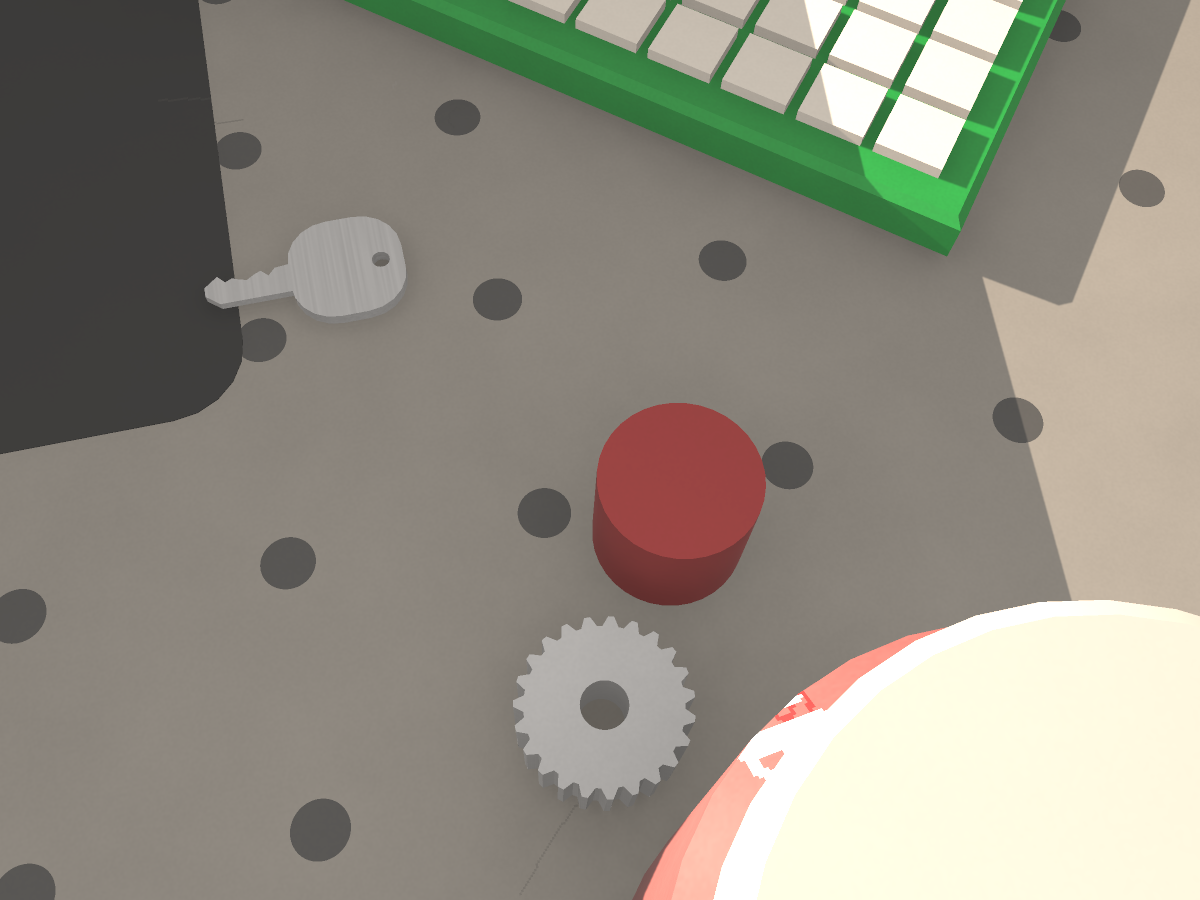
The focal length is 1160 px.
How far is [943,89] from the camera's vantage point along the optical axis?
26.9 centimetres

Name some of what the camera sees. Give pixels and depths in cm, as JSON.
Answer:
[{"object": "gear", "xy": [617, 680], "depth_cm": 21.1}, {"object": "cap", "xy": [675, 502], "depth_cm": 21.1}]

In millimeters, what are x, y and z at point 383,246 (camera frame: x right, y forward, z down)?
(-49, 262, -46)

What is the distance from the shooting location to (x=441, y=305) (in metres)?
0.260

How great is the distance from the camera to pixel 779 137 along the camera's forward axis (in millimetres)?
265

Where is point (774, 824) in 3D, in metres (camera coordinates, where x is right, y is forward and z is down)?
(0.015, 0.098, 0.031)

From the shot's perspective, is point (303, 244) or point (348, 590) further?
point (303, 244)

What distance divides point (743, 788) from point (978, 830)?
0.025 m

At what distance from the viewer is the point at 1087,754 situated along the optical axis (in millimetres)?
100

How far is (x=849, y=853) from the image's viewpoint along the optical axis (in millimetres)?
96

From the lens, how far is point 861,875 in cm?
9.6

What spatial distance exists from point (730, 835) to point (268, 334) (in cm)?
17.8

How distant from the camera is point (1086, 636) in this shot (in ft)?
0.344

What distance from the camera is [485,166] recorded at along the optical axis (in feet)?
0.907

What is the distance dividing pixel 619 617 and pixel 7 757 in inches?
4.63

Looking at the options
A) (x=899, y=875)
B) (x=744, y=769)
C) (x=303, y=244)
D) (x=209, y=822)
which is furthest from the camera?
(x=303, y=244)

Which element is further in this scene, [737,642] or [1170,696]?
[737,642]
